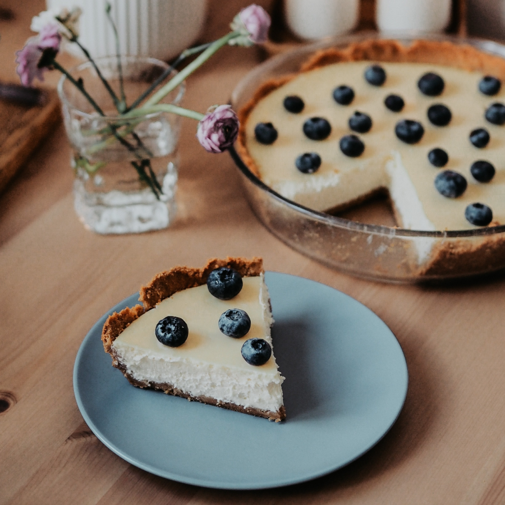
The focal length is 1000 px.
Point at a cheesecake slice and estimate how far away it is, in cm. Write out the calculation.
Pixel: (204, 341)
Opposite edges: (115, 313), (283, 379)
Apparent size = √((283 − 115)² + (379 − 313)²) = 180 px
True size ≈ 9.9 cm
Depth = focal length × true size ÷ apparent size = 1000 × 9.9 ÷ 180 = 55.0 cm
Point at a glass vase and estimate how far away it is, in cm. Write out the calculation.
Pixel: (122, 147)
Opposite edges: (110, 56), (132, 232)
Apparent size = √((132 − 110)² + (232 − 56)²) = 177 px
True size ≈ 11.7 cm
Depth = focal length × true size ÷ apparent size = 1000 × 11.7 ÷ 177 = 66.1 cm
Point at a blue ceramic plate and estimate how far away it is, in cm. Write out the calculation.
Pixel: (251, 446)
Opposite edges: (96, 433), (405, 368)
Apparent size = √((405 − 96)² + (433 − 368)²) = 316 px
True size ≈ 17.1 cm
Depth = focal length × true size ÷ apparent size = 1000 × 17.1 ÷ 316 = 54.1 cm
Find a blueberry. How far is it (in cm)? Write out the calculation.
Pixel: (224, 283)
Opposite edges: (207, 283), (242, 283)
Apparent size = 242 − 207 = 35 px
True size ≈ 2.0 cm
Depth = focal length × true size ÷ apparent size = 1000 × 2.0 ÷ 35 = 57.1 cm
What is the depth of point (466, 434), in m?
0.544
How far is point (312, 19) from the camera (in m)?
0.856
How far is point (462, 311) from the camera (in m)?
0.622
